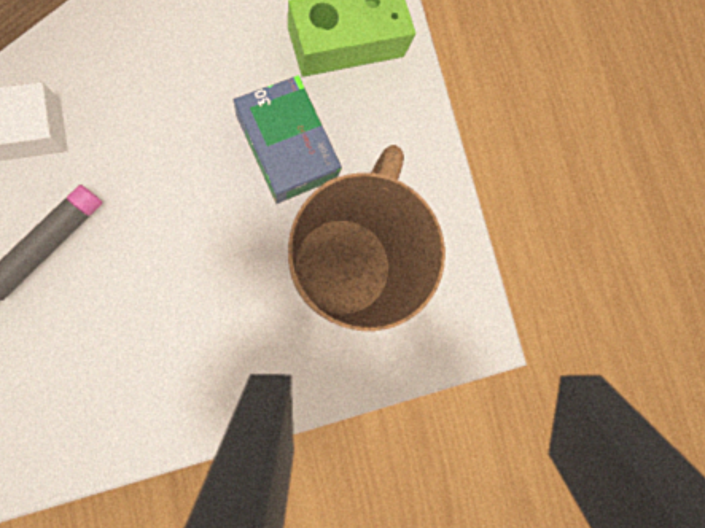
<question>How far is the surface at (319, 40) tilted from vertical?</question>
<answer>90°.</answer>
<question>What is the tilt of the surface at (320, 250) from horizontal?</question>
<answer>0°.</answer>
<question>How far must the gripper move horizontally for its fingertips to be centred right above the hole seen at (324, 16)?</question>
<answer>0.20 m.</answer>
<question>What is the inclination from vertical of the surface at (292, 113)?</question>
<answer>90°.</answer>
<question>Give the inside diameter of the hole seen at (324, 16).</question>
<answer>0.02 m.</answer>
